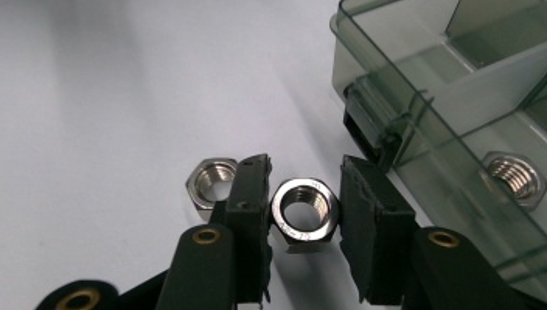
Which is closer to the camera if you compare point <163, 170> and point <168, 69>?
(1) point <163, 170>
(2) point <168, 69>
1
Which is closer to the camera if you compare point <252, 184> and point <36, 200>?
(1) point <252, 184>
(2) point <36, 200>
1
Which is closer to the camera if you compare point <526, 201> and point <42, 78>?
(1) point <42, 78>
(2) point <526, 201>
2
